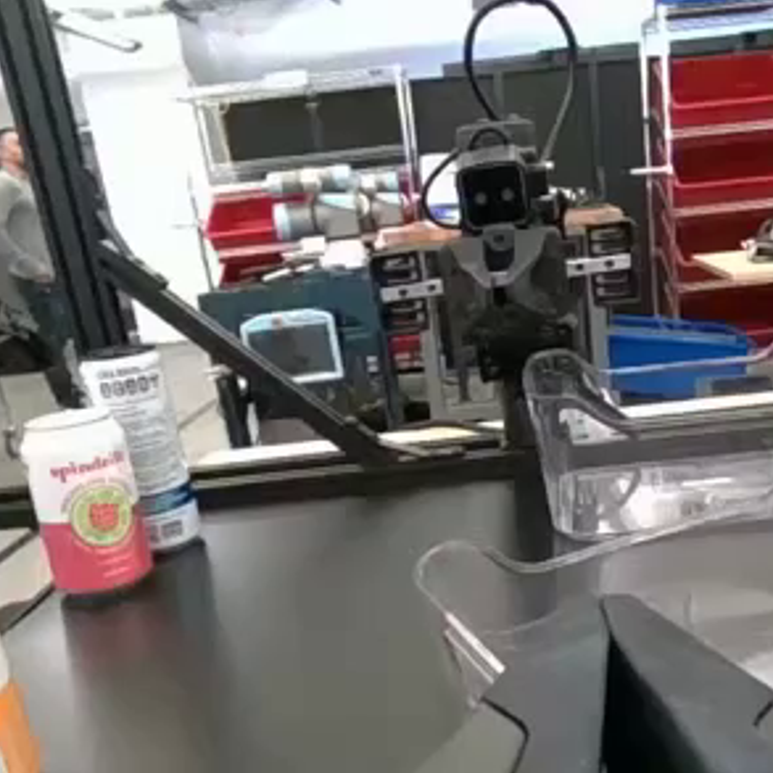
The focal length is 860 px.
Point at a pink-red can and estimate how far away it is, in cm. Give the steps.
Location: (83, 486)
Endpoints: (66, 413), (107, 593)
Apparent size = √((107 - 66)² + (593 - 413)²) = 185 px
Physical size ≈ 12.9 cm
Depth = focal length × physical size / apparent size = 860 × 12.9 / 185 = 60.0 cm
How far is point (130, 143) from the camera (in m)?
3.77
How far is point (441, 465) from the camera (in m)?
0.79
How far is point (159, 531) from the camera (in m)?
0.68
